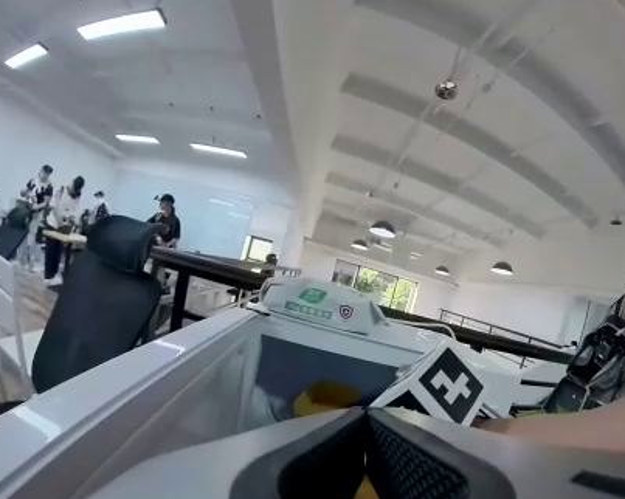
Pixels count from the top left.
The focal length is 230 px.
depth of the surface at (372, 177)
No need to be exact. ~490 cm.
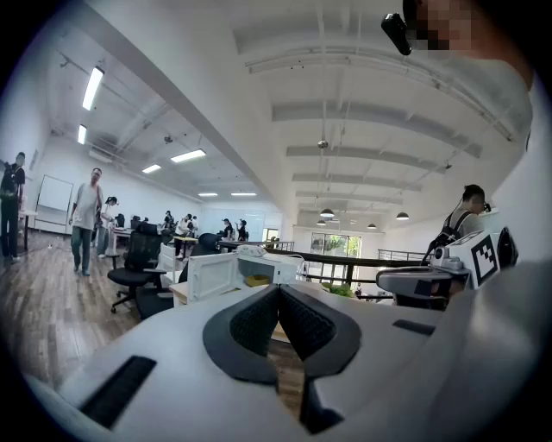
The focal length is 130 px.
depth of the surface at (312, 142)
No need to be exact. ~316 cm.
